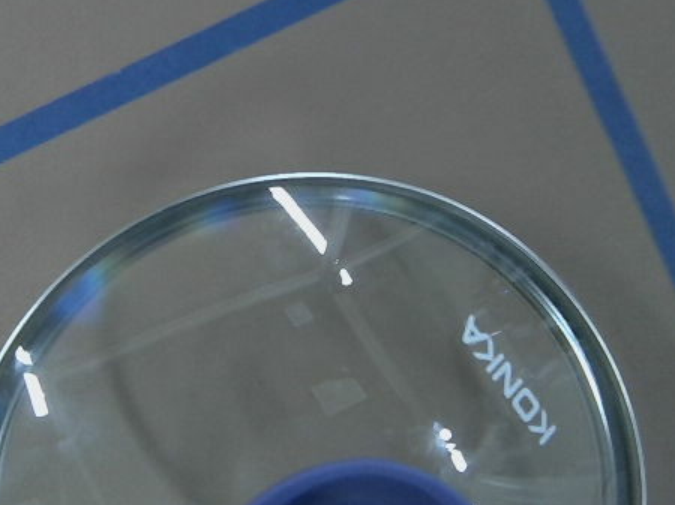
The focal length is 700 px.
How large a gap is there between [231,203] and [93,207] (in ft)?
0.144

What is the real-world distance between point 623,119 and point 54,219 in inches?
7.18

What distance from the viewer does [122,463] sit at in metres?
0.213

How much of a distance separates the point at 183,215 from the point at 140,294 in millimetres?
28

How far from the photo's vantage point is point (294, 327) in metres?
0.218

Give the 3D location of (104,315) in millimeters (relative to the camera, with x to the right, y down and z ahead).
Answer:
(-72, 19, 211)

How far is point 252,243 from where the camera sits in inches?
8.42

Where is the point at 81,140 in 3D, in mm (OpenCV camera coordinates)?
(-79, -35, 210)

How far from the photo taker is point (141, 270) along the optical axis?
21.1 centimetres

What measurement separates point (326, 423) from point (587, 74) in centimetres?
13.8

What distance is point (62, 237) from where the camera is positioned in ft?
0.699

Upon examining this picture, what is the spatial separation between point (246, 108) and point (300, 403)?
0.094 metres

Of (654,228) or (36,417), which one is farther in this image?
(654,228)

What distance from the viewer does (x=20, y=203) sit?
0.691 ft

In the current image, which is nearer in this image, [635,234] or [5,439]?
[5,439]

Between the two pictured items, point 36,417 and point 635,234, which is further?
point 635,234

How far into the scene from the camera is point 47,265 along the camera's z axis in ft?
0.701

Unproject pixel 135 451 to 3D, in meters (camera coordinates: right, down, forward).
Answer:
(-0.063, 0.062, 0.214)

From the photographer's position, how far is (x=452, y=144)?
0.223 metres

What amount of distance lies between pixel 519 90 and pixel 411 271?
0.219ft

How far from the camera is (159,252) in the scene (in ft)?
0.693
